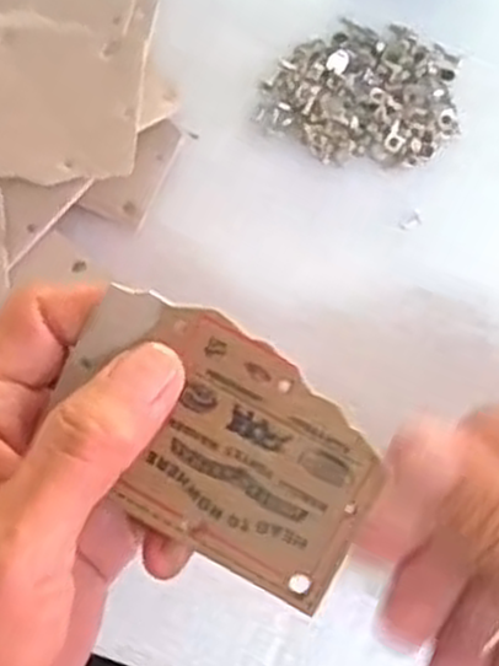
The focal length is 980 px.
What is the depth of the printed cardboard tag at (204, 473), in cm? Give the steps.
Opposite edges: (66, 357), (361, 518)
Actual size ≈ 8.5 cm
Apparent size = √((361 - 66)² + (518 - 357)²) = 336 px
Distance from the camera = focal length × actual size / apparent size = 980 × 8.5 / 336 = 24.8 cm
